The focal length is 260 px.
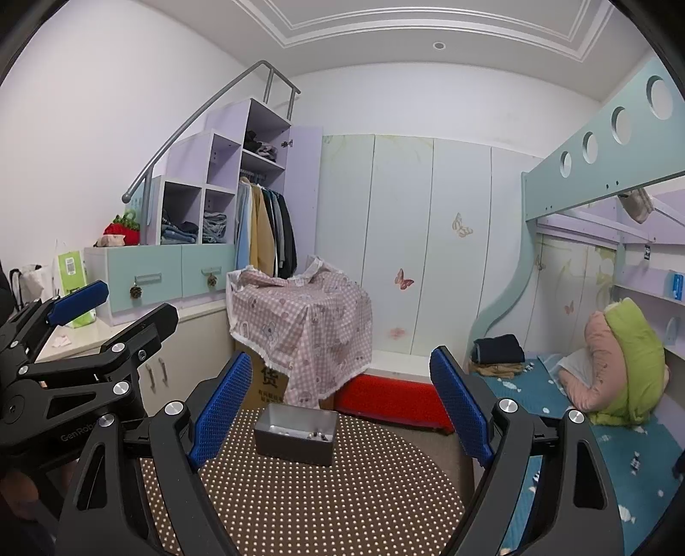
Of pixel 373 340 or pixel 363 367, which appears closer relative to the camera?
pixel 363 367

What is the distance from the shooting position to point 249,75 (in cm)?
161.1

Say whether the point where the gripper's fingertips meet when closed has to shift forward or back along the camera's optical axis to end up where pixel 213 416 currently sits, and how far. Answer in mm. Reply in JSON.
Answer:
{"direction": "back", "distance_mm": 52}

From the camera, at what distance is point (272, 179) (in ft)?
5.798

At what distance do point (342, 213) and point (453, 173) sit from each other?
0.793m

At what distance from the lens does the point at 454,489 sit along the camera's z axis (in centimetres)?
32.0

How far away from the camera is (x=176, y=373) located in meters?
0.919

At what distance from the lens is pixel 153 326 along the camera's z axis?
0.111 meters

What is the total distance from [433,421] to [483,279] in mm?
922

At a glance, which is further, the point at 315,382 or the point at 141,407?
the point at 315,382

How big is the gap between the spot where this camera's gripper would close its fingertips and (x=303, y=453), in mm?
375

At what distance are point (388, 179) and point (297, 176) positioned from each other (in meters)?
0.630

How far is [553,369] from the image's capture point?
1173 mm

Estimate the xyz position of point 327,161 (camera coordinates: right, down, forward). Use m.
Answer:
(-0.072, -0.874, 1.733)

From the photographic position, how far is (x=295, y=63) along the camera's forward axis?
1588 mm

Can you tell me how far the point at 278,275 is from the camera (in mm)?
1642

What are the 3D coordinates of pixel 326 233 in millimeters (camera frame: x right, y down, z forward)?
(-73, -351, 1796)

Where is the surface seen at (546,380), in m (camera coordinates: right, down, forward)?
(1.228, 0.558, 1.117)

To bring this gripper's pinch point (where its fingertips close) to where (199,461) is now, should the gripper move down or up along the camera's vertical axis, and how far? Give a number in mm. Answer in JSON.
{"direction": "down", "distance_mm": 18}

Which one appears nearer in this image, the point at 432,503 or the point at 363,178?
the point at 432,503

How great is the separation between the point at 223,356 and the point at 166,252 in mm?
579

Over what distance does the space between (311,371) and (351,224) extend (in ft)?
3.422

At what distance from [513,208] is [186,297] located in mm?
1903

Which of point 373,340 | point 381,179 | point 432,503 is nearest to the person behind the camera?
point 432,503

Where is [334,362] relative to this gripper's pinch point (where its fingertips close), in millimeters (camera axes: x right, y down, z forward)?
(-18, 357, 1171)

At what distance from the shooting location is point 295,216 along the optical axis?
1765mm

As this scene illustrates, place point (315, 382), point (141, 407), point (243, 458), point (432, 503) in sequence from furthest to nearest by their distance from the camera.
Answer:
1. point (315, 382)
2. point (243, 458)
3. point (432, 503)
4. point (141, 407)
